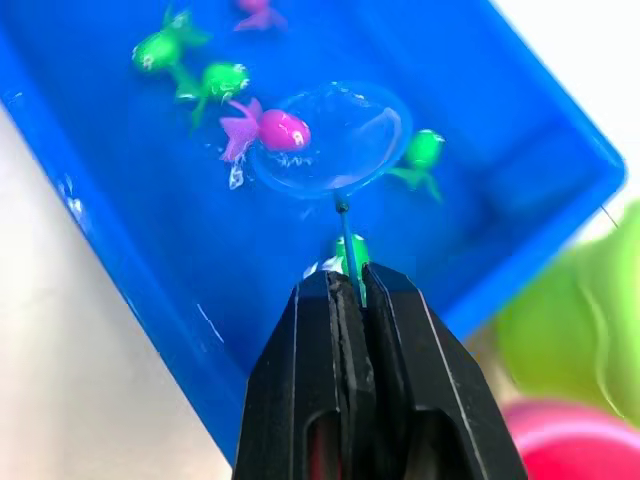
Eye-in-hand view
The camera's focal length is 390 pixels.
Please compare pixel (62,367) and pixel (455,398) and say which is nearer to the camera.

pixel (455,398)

What's the spatial distance between pixel (62,367) and pixel (208,60)? (in centimetres) Round it.

15

Give an estimate of the distance between pixel (455,398) and pixel (394,117). (in centimetres) Round it.

17

Tell me how far it is between pixel (392,207) and pixel (59,269). (in centimetres) Round it.

15

Can you tell how far pixel (208,60) is from the camera? (in centimetres) Round it.

19

For this image, determine the depth of pixel (394,117). (in centimetres) Round it.

20

depth from camera for pixel (392,207)
(in centimetres) Round it.

19

In this picture, how far from the camera is pixel (59,269)? (in centimetres) Round it.

17

